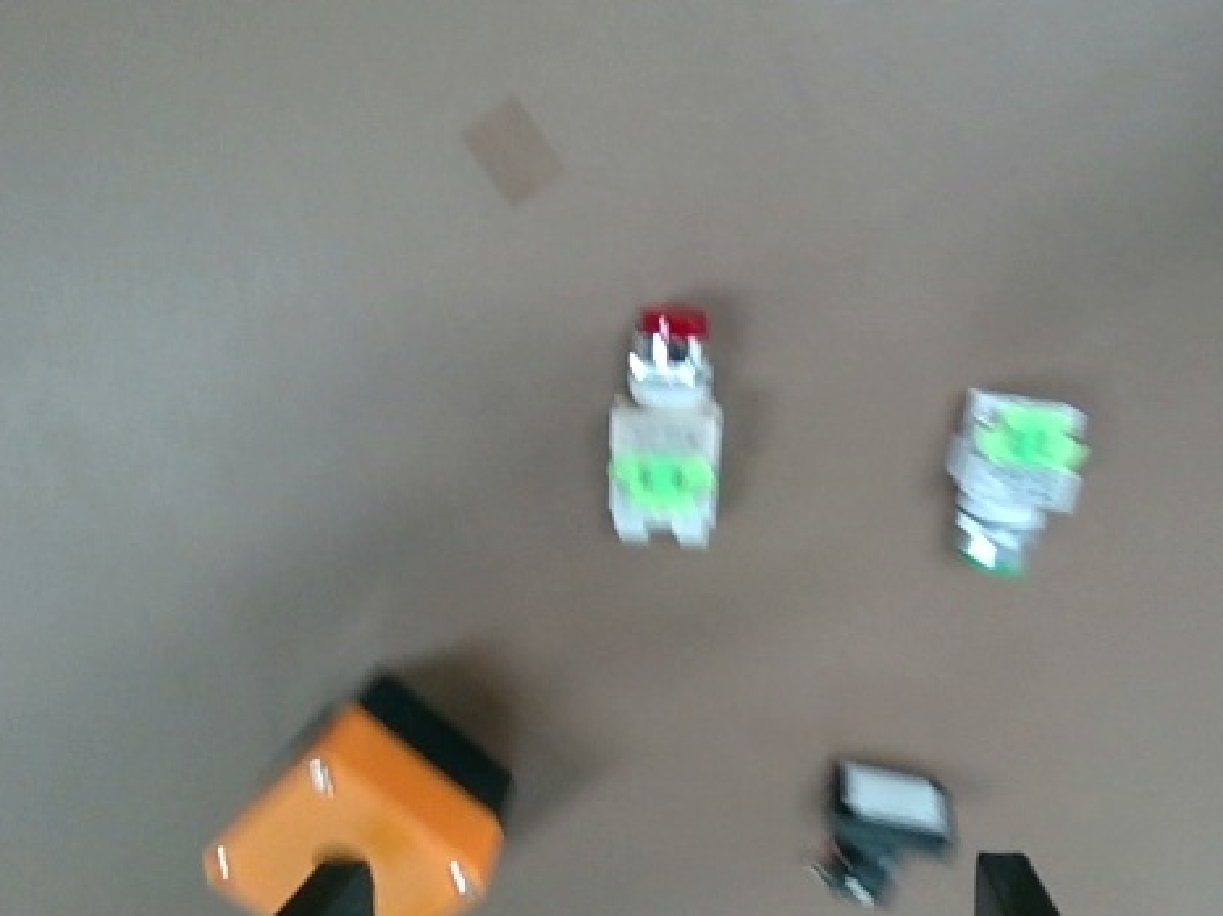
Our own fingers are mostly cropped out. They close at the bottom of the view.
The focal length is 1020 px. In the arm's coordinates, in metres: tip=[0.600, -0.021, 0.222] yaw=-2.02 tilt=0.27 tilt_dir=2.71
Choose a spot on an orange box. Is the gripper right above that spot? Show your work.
Orange box: pixel (389, 788)
Where the gripper would land: (711, 471)
Error right in the picture: about -0.117 m
Error up in the picture: about -0.105 m
Picture right, in the arm's axes = (cos(yaw), sin(yaw)) = (cos(-2.02), sin(-2.02)) = (-0.434, -0.901)
Picture up, in the arm's axes = (-sin(yaw), cos(yaw)) = (0.901, -0.434)
Move = error right * picture right + error up * picture up = -0.117 * (-0.434, -0.901) + (-0.105) * (0.901, -0.434) = (-0.044, 0.151) m
New position = tip + move = (0.600, -0.021) + (-0.044, 0.151) = (0.556, 0.130) m
Distance to move = sqrt((-0.044)^2 + 0.151^2) = 0.157 m
Lined up (within 0.02 m)? 0.157 >= 0.02, so no
